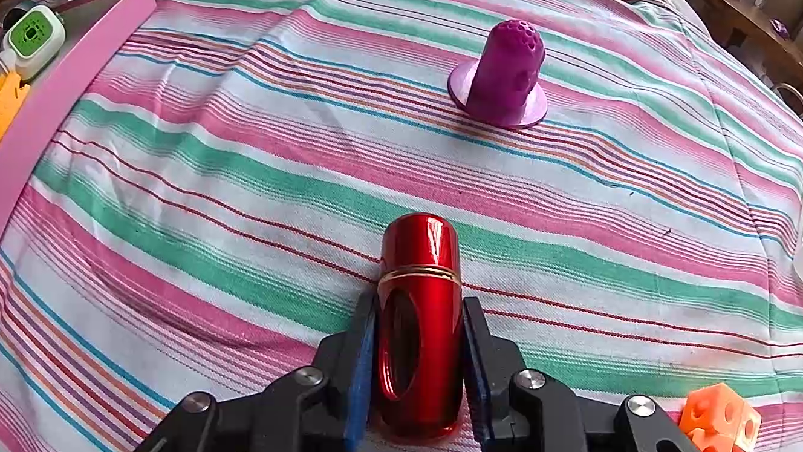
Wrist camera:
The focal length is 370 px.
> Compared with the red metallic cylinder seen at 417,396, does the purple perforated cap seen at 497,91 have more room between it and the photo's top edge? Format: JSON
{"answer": "no"}
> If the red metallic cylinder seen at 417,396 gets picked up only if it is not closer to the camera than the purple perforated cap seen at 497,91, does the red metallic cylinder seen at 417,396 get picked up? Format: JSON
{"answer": "no"}
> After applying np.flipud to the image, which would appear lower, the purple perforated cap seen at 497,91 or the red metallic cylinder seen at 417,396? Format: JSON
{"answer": "the purple perforated cap"}
